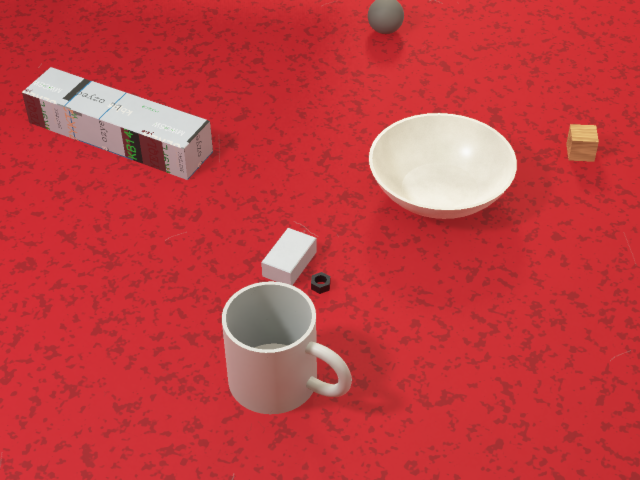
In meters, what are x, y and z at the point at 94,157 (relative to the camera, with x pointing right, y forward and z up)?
(-0.219, 1.095, 0.080)

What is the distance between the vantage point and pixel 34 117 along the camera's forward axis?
1122 mm

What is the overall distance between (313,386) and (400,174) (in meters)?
0.273

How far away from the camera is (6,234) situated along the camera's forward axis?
40.17 inches

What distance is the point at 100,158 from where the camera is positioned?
1094 millimetres

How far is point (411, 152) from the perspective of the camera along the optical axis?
1075 millimetres

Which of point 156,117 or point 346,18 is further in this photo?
point 346,18

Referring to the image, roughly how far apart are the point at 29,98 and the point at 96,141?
0.080 meters

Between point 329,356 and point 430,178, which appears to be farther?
point 430,178

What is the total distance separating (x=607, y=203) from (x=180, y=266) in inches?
15.61

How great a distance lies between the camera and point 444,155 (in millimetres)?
1079

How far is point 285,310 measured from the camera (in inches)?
35.05

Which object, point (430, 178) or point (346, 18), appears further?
point (346, 18)

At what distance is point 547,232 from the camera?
1.017m

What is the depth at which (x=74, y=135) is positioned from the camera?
3.639 feet

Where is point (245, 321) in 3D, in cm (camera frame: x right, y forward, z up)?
(-5.9, 89.1, -6.4)

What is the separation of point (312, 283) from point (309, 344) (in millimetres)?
129
